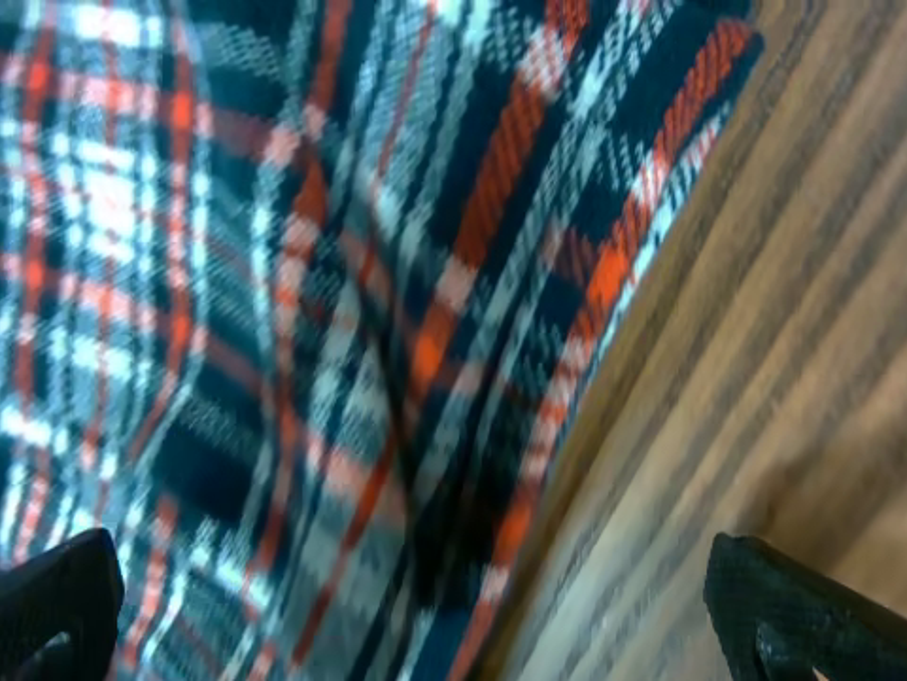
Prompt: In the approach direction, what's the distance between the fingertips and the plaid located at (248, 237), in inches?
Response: 0.5 inches.

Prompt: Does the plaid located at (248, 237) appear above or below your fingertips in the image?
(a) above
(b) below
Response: a

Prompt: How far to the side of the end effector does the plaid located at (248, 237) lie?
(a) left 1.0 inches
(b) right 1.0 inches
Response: a

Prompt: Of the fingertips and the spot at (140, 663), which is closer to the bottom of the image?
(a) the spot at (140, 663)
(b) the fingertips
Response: a

